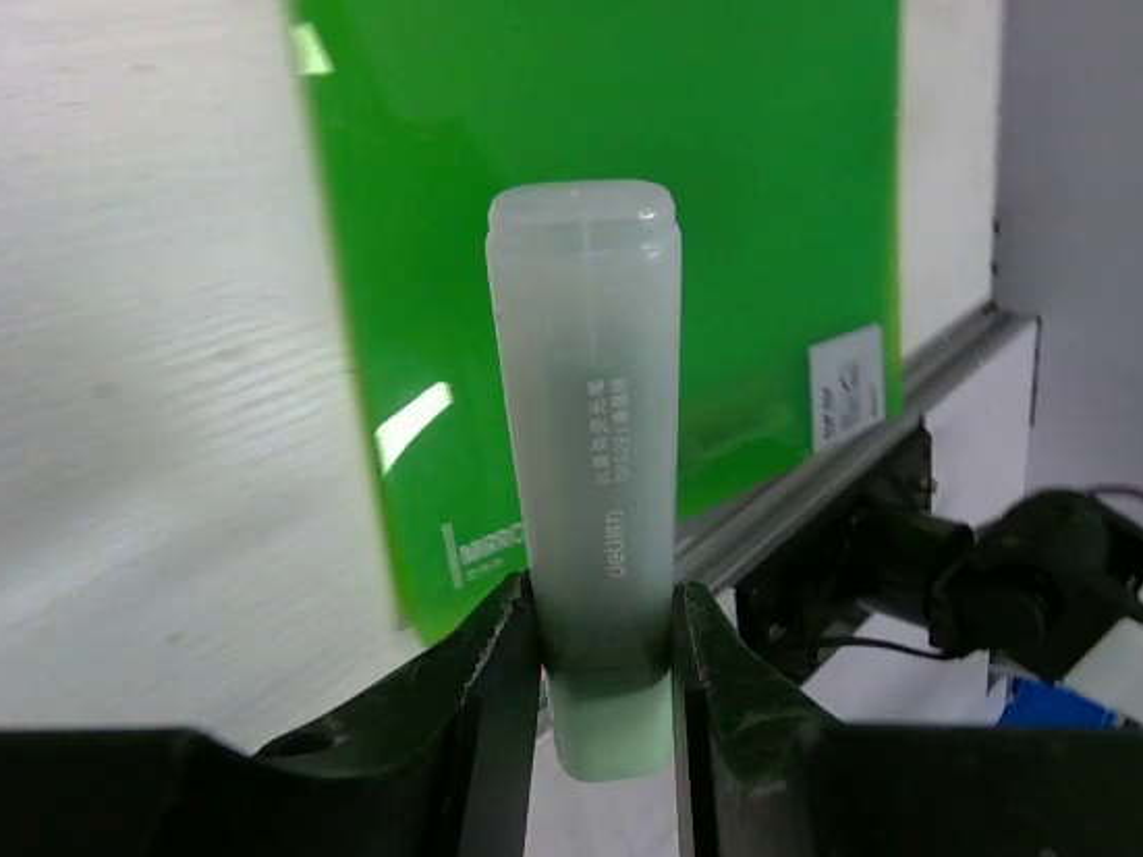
Operator: Any idea how wide the highlighter at (594, 457) is, in centimetres? Leave out the unit.
Robot: 2.3
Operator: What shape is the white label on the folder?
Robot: The white label is rectangular.
Operator: Give the depth of the folder at (770, 250) relative to the camera. Report lengths in centimetres. Leave out the unit.
Robot: 35.7
Operator: need distance the folder at (770, 250) to the highlighter at (594, 457)
Report lengths in centimetres. Leave out the unit.
Robot: 27.4
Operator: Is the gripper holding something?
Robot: Yes, it is.
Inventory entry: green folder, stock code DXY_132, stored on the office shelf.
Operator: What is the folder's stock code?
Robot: DXY_132
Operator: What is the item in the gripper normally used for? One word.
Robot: Highlighting
